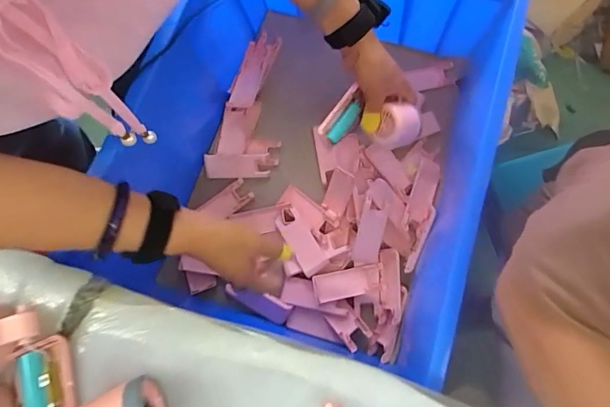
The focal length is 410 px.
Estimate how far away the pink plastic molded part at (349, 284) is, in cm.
60.5
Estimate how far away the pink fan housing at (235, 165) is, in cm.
65.4
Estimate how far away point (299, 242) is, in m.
0.606
